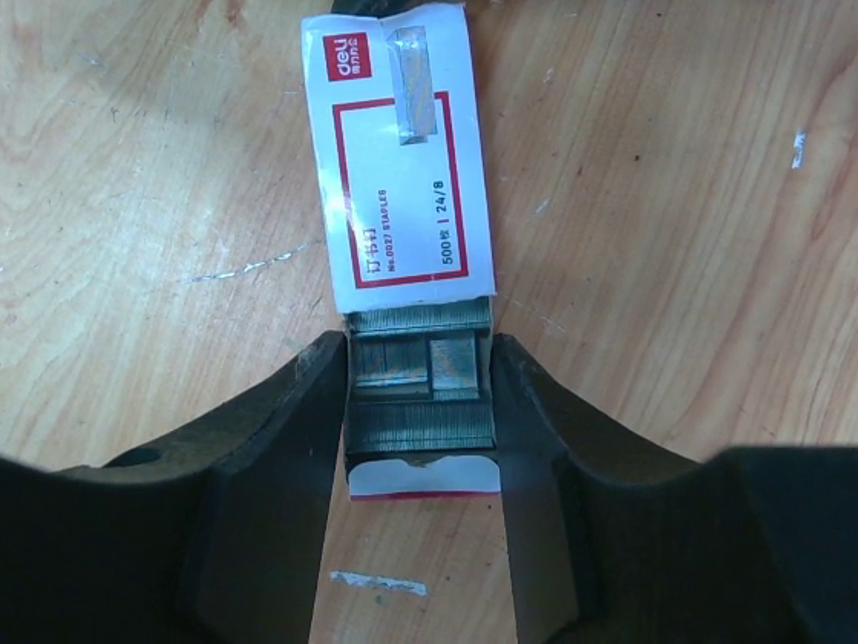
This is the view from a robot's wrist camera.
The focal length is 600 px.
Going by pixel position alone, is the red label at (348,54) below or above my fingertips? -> above
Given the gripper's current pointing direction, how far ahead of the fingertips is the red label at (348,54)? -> 0.044 m
